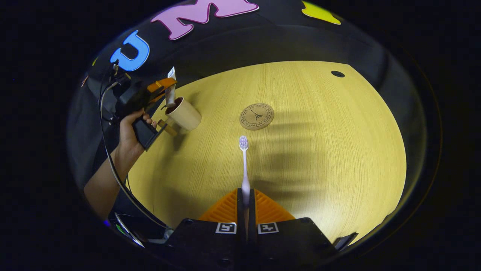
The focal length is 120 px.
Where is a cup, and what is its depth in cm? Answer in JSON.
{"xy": [186, 116], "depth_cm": 32.9}
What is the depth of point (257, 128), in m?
0.291
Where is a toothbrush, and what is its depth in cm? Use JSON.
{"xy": [242, 140], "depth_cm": 18.3}
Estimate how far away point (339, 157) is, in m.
0.186
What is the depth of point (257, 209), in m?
0.096
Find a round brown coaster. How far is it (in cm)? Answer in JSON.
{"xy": [256, 117], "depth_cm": 30.9}
